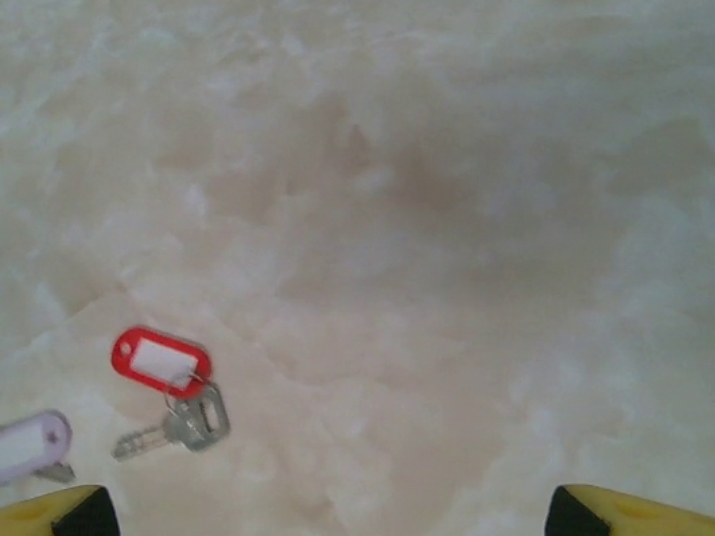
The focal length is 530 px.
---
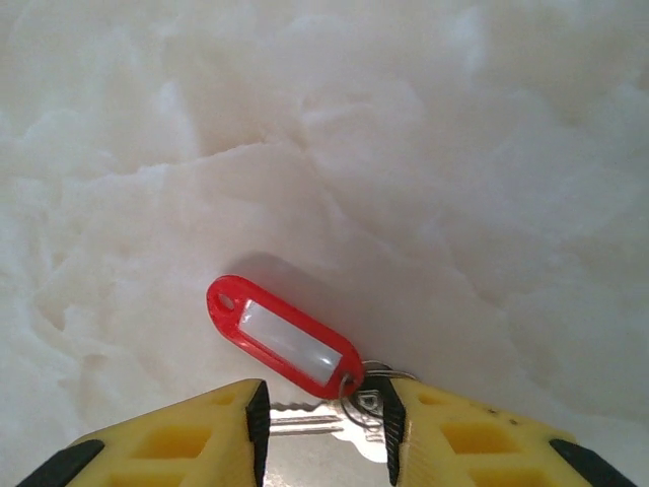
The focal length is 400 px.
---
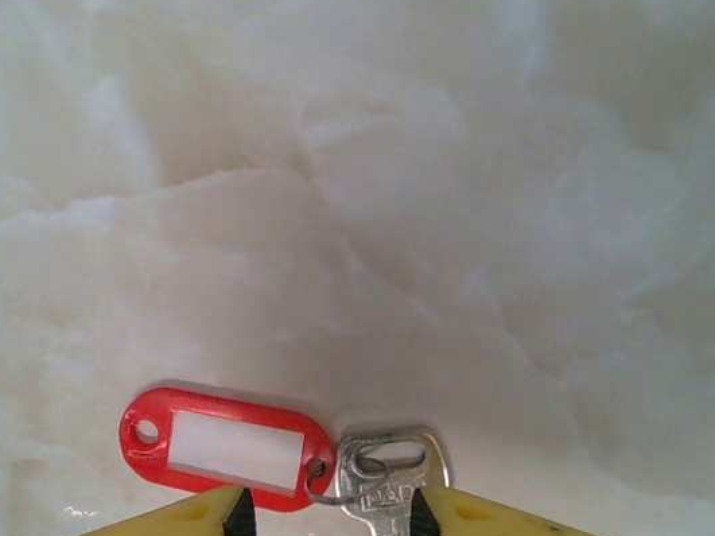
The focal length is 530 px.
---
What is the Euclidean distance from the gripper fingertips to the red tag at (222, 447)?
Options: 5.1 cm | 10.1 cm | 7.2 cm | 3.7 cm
3.7 cm
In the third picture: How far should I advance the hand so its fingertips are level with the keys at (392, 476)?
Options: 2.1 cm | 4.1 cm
2.1 cm
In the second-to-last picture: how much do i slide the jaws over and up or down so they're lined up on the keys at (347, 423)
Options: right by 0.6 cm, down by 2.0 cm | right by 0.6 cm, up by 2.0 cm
right by 0.6 cm, down by 2.0 cm
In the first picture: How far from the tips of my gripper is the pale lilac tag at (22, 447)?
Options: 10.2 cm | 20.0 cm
20.0 cm
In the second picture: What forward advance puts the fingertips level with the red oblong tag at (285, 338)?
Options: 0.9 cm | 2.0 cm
2.0 cm
